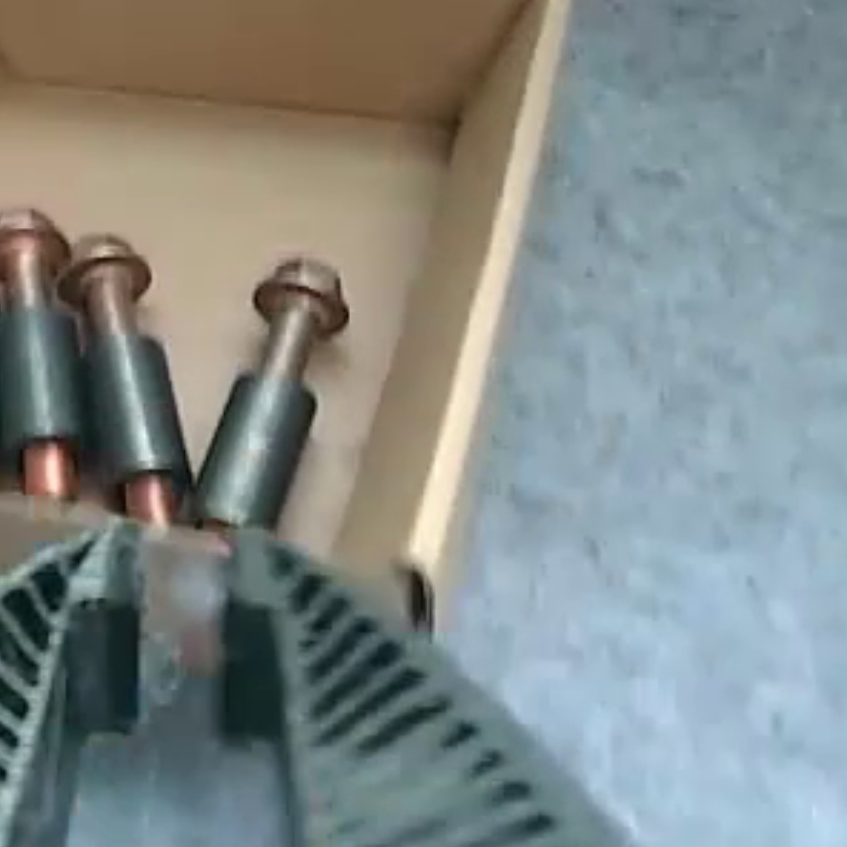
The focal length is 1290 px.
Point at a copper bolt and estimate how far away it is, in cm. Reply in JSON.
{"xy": [304, 310], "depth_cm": 26.6}
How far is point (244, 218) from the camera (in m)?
0.302
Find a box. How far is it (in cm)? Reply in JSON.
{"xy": [238, 98], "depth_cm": 32.2}
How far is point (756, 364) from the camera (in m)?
0.261
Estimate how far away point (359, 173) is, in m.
0.305
